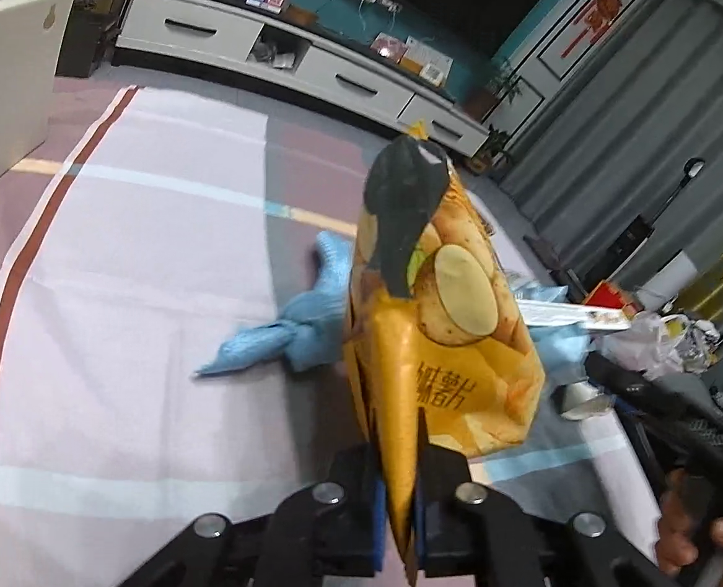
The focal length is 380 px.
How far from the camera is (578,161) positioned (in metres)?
2.156

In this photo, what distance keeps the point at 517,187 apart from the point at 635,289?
125.6 cm

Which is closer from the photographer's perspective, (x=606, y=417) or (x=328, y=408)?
(x=328, y=408)

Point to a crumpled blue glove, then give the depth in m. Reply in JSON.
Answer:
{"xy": [282, 342], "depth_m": 0.174}

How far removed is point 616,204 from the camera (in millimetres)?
1914

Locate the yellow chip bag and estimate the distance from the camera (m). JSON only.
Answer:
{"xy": [443, 323], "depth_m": 0.115}

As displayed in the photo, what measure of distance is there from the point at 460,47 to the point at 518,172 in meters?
1.093

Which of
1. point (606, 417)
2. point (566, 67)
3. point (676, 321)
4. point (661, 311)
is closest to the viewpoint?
point (606, 417)

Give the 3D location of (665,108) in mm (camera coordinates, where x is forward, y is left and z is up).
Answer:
(1596, -1843, 1233)

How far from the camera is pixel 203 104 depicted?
346 mm

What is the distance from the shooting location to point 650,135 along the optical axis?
1.699m

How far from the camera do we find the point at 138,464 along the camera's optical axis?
12.4 cm

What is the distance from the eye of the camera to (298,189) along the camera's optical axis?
1.060 feet

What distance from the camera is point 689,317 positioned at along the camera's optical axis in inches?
43.95

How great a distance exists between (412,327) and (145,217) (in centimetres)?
19.7

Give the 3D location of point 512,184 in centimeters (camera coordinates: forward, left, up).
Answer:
(261.3, -110.5, 83.4)

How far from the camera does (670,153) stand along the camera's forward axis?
62.79 inches

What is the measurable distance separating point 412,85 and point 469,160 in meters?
0.820

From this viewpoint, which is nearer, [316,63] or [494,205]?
[316,63]
